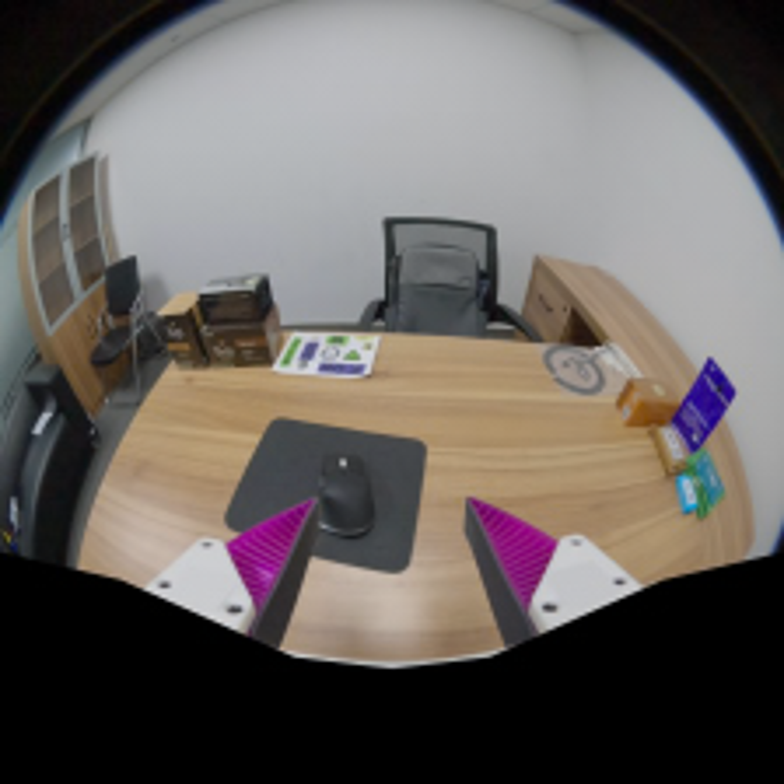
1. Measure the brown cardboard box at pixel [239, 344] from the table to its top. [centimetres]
9.2
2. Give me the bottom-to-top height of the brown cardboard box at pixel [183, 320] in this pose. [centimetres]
15.1
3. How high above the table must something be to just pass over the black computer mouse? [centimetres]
4.5
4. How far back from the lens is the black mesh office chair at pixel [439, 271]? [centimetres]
94.2
